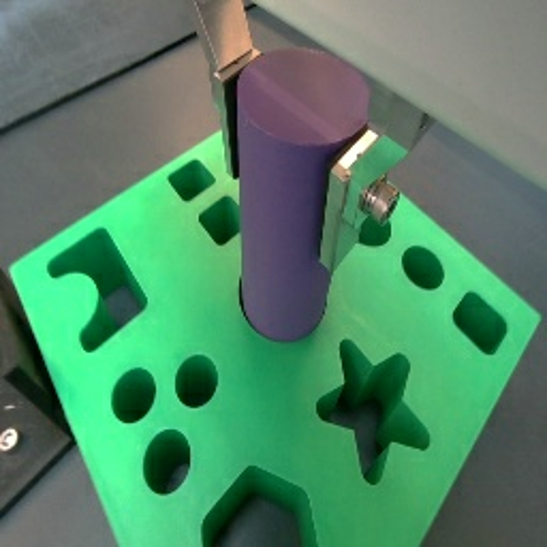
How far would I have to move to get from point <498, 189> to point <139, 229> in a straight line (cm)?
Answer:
33.1 centimeters
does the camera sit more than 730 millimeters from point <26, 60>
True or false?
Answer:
false
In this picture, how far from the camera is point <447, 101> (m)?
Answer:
0.069 meters
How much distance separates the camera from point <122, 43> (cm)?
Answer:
38.8 centimeters
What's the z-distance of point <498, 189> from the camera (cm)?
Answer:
32.4 centimeters
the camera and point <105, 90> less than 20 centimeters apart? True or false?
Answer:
false
